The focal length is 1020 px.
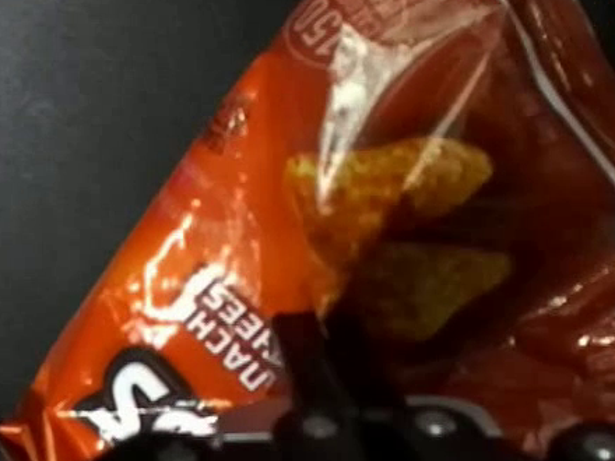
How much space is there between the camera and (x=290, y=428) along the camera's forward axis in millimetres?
121

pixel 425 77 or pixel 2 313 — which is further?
pixel 2 313

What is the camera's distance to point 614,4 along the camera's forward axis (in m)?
0.24

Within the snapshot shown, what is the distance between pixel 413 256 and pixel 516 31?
3.7 centimetres

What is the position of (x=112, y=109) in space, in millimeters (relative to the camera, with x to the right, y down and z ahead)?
(-52, -32, 270)

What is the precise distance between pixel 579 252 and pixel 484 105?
0.089ft

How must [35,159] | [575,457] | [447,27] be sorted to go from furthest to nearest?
[35,159] > [447,27] > [575,457]

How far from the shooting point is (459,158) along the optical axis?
0.16 metres

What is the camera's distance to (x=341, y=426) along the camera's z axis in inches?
4.75

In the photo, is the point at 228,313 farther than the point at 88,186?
No

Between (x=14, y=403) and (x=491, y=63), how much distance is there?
0.20 meters

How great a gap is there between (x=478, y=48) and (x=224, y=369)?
0.209 feet

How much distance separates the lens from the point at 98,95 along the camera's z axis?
268 mm

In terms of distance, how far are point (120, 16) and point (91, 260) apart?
0.232ft

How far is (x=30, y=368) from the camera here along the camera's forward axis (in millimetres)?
300

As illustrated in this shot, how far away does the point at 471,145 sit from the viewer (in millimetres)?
160

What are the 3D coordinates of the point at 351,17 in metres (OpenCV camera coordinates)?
(0.006, -0.032, 0.160)

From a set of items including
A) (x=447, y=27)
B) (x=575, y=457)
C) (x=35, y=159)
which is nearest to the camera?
(x=575, y=457)

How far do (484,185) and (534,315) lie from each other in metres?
0.02

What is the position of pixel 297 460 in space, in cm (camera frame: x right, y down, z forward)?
(-0.1, 2.5, 11.2)

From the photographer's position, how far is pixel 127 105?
0.884 feet

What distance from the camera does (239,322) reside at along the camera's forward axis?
0.17 metres
